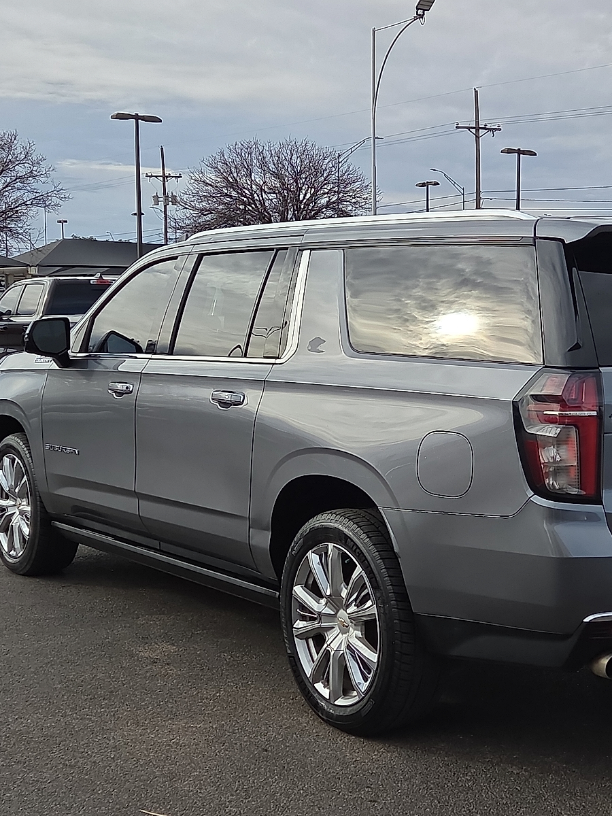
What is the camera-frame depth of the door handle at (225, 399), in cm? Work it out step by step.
Opposite edges: (210, 399), (245, 399)
Actual size across the view ≈ 14.1 cm
Size in pixels = 245 - 210 = 35 px
Focal length ≈ 1260 px
Distance from the camera = focal length · actual size / size in pixels = 1260 · 14.1 / 35 = 507.6 cm
